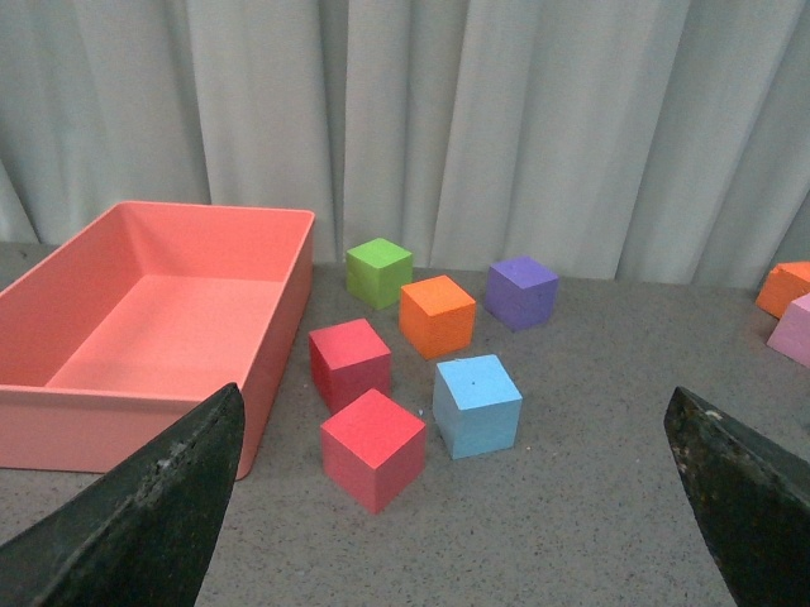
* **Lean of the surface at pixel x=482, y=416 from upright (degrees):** 0°
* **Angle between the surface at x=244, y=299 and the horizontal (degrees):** 0°
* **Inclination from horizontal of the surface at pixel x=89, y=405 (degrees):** 84°
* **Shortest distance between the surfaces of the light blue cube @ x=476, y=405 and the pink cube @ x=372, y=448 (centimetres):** 2.7cm
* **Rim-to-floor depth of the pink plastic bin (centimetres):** 9.8cm
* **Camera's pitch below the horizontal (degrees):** 32°
